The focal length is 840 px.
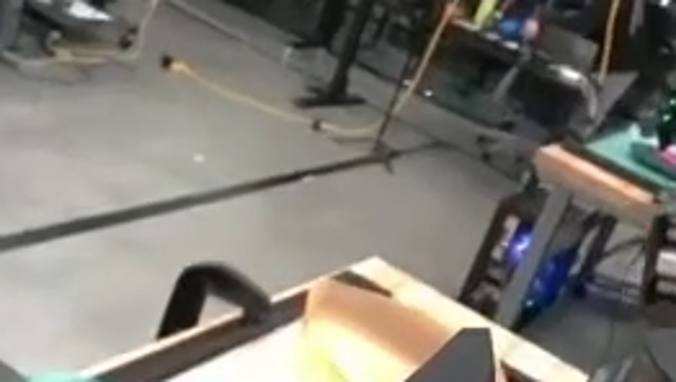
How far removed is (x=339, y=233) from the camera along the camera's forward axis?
3.356 metres

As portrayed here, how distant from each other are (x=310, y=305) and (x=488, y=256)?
2.112 meters

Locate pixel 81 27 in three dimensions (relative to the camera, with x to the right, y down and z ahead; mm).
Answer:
(-1214, -790, 4365)

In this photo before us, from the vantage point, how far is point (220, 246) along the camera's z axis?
2.945 m

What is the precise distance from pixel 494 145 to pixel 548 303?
7.233ft

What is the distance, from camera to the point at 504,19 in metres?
4.370

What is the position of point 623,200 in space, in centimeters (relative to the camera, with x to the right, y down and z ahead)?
(70.3, 2.1, 198.4)

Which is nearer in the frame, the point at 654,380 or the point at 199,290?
the point at 654,380

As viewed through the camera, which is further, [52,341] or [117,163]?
[117,163]

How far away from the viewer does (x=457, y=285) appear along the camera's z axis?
325.5cm

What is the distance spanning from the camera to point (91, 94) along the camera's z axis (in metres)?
3.881

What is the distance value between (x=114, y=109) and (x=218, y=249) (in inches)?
45.69

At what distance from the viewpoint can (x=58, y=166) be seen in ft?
10.211

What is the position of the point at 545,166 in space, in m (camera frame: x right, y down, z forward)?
(0.531, -0.063, 2.088)

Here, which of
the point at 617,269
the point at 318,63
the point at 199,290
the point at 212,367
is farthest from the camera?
the point at 318,63

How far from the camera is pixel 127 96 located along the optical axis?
4.028 m

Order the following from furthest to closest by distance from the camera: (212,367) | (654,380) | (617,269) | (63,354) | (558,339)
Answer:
1. (617,269)
2. (558,339)
3. (63,354)
4. (212,367)
5. (654,380)

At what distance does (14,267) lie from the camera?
2.450 meters

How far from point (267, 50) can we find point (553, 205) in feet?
12.106

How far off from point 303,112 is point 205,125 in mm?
801

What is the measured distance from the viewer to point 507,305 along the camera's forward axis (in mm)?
2254

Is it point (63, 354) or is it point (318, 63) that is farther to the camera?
point (318, 63)

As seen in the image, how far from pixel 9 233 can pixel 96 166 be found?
64.5 centimetres
